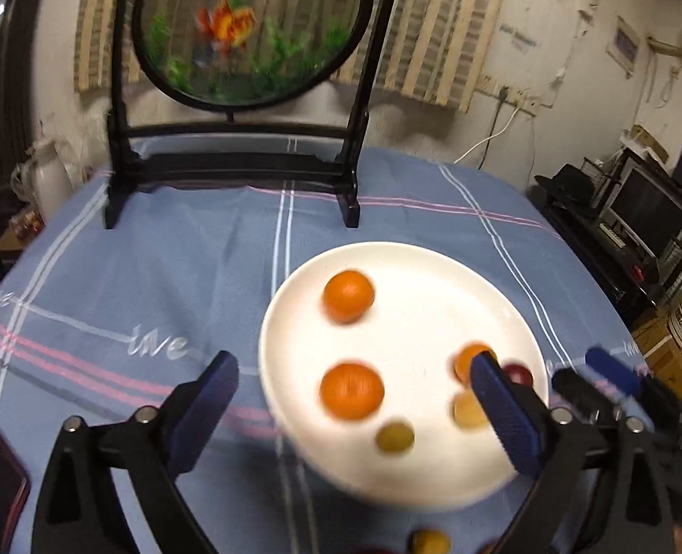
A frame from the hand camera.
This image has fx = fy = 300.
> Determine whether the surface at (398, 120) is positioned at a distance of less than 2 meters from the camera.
Yes
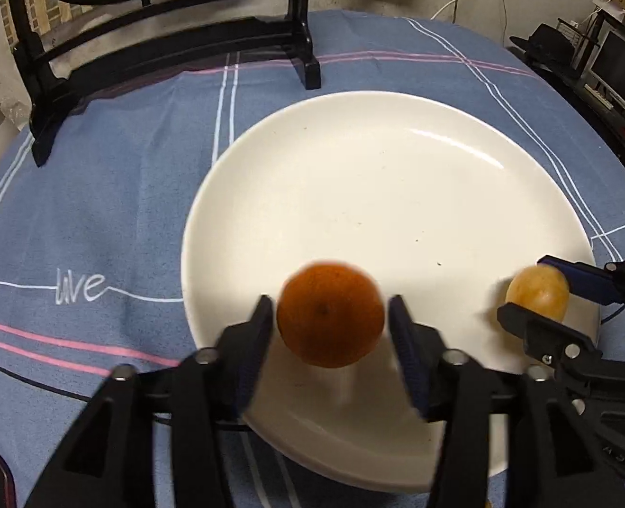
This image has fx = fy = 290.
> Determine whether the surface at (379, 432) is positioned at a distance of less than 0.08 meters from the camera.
No
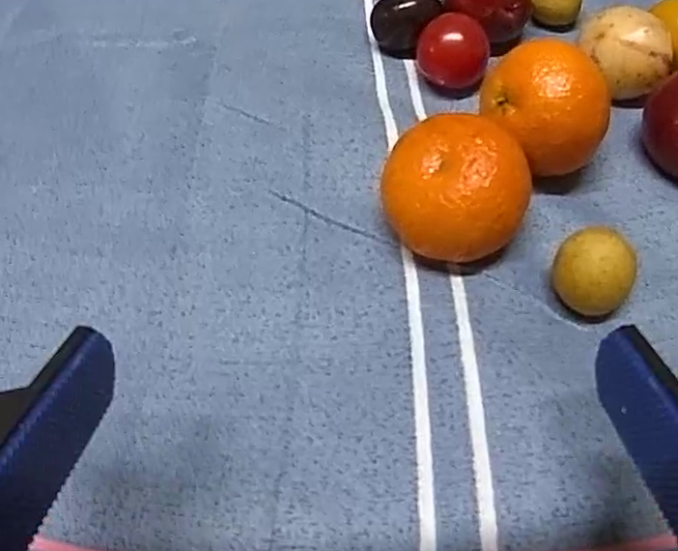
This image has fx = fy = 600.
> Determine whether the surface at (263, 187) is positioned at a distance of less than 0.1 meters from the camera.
No
